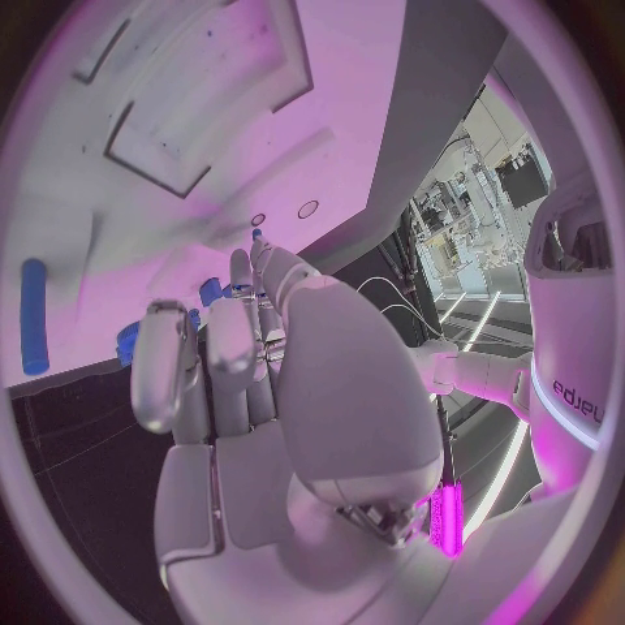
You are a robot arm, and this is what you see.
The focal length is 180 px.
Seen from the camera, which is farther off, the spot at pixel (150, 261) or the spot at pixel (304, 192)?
the spot at pixel (304, 192)
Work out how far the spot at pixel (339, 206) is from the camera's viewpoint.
195 millimeters
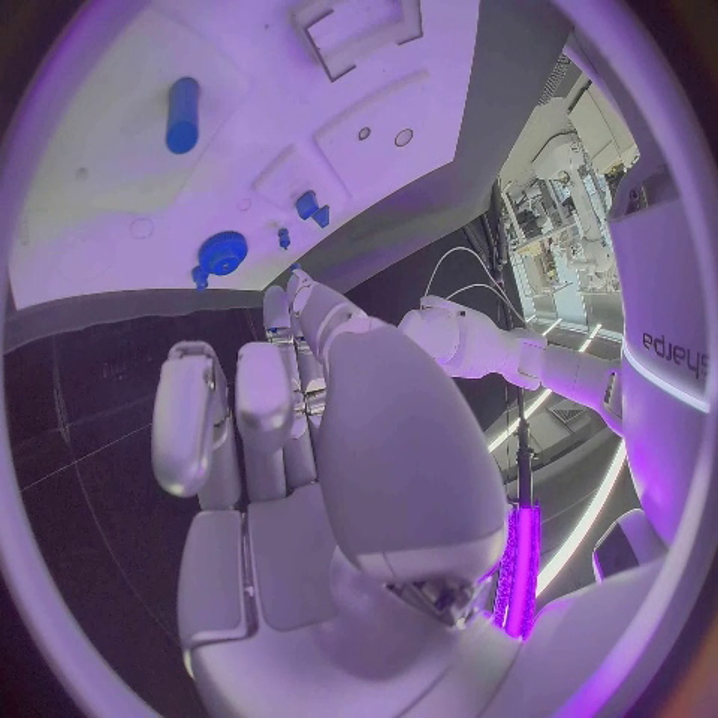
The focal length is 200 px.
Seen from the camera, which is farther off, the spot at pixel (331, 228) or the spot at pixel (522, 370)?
the spot at pixel (522, 370)
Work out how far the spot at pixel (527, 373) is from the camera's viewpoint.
351 millimeters
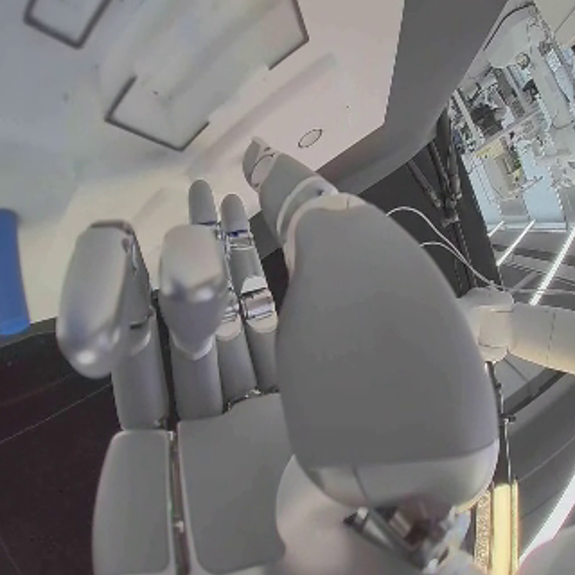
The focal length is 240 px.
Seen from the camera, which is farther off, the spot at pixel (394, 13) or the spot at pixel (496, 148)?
the spot at pixel (496, 148)
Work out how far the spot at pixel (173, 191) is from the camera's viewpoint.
150 millimeters
